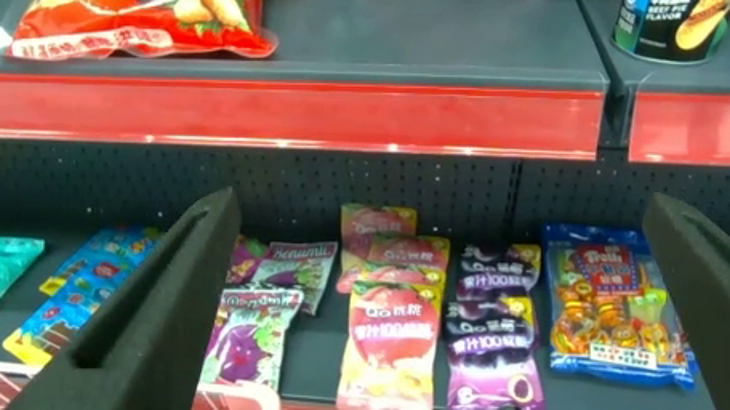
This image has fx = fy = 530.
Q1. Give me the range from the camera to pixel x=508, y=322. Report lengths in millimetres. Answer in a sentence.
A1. Pixel x=508, y=322 appears at a camera distance of 639 millimeters.

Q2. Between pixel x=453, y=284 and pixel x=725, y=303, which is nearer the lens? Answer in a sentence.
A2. Between pixel x=725, y=303 and pixel x=453, y=284, the one more in the foreground is pixel x=725, y=303.

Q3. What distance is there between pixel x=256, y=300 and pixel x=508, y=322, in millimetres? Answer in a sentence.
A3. The estimated distance from pixel x=508, y=322 to pixel x=256, y=300 is 322 millimeters.

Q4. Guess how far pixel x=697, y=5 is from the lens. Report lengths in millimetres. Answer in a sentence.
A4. Pixel x=697, y=5 lies at roughly 290 millimeters from the camera.

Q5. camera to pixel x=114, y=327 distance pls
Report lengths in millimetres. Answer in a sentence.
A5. The distance from the camera to pixel x=114, y=327 comes out to 89 millimeters.

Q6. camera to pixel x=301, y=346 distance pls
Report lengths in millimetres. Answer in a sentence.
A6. Pixel x=301, y=346 appears at a camera distance of 656 millimeters.

